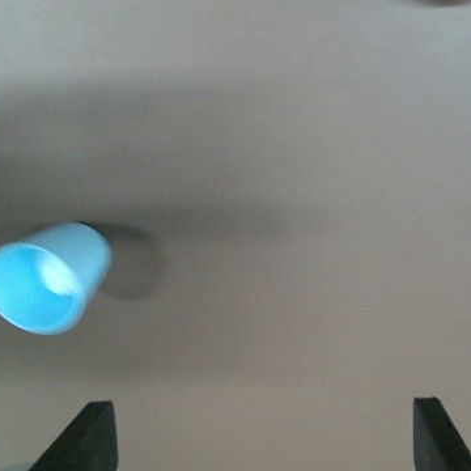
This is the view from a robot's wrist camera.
Grasp planning: width of the blue cup located at x=39, y=279? -> About 0.075 m.
At what distance from the camera does the blue cup located at x=39, y=279 appear? -> About 0.439 m.
